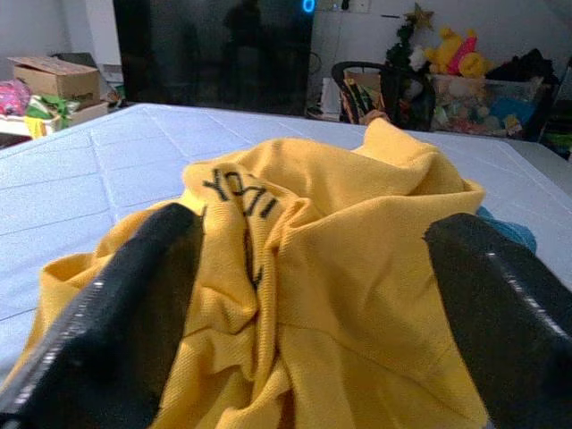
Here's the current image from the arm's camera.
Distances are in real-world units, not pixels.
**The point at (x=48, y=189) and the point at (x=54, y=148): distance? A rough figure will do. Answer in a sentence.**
A string stretched from the point at (x=48, y=189) to the point at (x=54, y=148) would measure 14 cm.

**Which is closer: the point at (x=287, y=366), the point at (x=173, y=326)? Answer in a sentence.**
Between the point at (x=287, y=366) and the point at (x=173, y=326), the one closer to the camera is the point at (x=173, y=326).

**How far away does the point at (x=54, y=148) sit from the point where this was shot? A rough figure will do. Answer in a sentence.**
Looking through the camera, the point at (x=54, y=148) is about 50 cm away.

